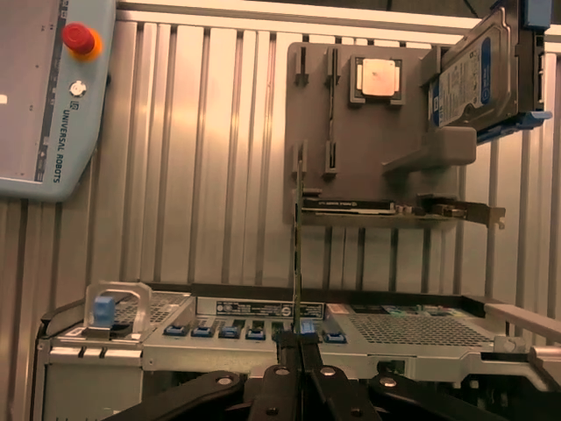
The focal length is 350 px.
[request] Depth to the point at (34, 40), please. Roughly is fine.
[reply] 375 millimeters.
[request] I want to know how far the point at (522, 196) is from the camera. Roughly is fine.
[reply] 420 millimeters.
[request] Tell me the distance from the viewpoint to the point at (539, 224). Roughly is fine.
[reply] 420 millimeters.
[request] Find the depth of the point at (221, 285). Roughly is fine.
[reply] 388 millimeters.
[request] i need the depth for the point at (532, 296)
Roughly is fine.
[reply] 416 millimeters.
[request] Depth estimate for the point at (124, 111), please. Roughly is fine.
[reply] 405 millimeters.
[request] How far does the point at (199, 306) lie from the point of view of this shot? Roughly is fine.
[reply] 385 millimeters.
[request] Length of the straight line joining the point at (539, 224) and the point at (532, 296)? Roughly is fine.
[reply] 88 millimeters.
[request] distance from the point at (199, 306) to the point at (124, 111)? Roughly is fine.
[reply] 244 millimeters.
